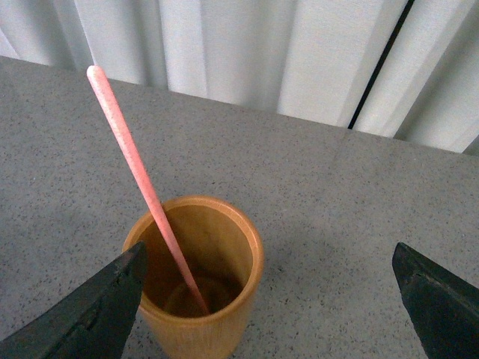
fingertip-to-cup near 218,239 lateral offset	left: 24 mm
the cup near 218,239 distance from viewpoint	221 mm
